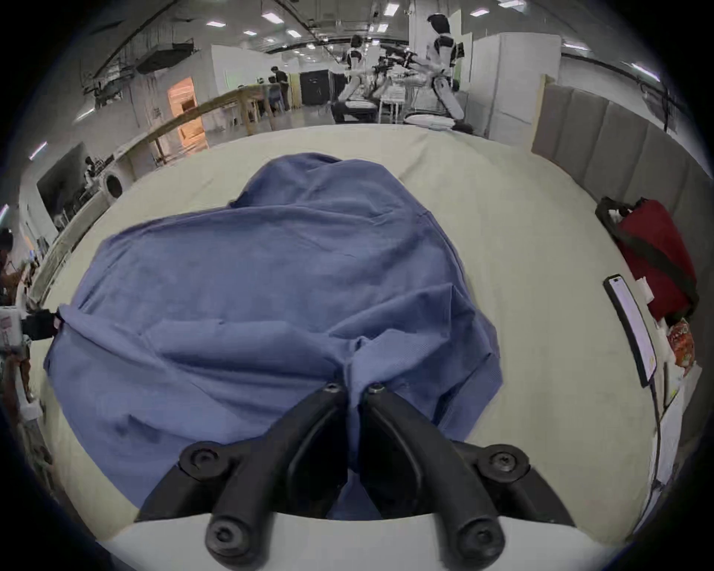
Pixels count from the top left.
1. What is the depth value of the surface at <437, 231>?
0.230 m
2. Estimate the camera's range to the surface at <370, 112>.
2.511 m
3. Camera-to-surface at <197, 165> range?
0.451 m
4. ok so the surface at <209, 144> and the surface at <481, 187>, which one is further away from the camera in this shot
The surface at <209, 144>
